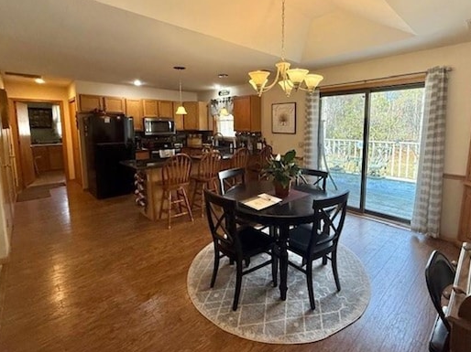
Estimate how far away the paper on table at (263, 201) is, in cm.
227.1
